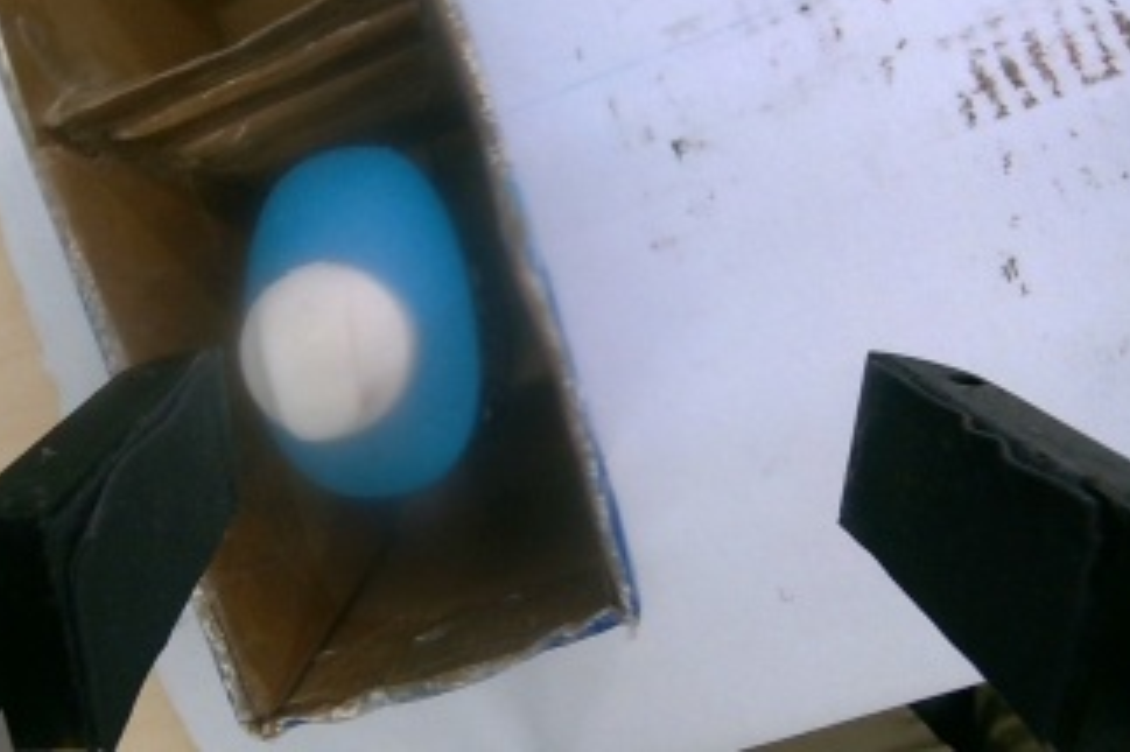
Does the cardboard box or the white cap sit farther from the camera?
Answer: Probably the cardboard box.
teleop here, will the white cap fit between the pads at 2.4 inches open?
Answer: Yes.
